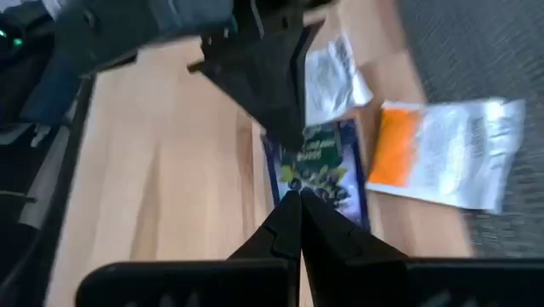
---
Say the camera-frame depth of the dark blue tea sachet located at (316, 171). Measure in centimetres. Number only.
20.0
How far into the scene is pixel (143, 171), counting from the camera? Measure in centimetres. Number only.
27.5
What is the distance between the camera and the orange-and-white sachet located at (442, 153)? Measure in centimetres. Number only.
17.0
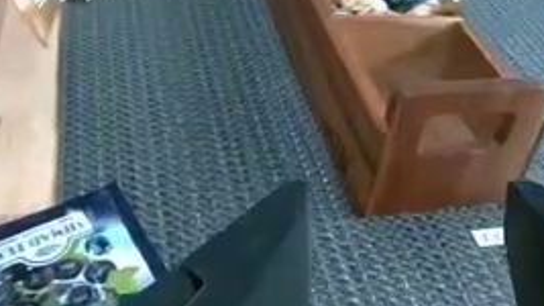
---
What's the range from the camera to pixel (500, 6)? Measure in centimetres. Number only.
44.4
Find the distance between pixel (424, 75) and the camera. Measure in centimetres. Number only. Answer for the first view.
19.5
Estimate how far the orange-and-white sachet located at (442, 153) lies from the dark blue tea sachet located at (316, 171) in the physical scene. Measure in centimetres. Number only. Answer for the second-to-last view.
8.1
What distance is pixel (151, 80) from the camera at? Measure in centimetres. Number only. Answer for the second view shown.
33.3
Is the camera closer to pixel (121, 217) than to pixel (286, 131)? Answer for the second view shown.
yes
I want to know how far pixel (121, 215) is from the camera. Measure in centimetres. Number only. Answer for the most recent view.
25.9
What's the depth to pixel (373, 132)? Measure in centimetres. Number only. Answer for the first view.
19.6
